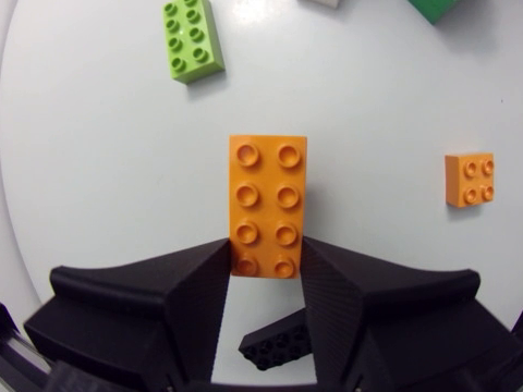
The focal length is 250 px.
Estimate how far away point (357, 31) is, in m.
0.131
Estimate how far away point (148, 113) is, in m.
0.170
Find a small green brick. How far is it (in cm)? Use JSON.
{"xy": [195, 60], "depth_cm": 13.5}
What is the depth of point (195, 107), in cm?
16.2
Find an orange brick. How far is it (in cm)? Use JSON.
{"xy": [266, 157], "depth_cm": 9.7}
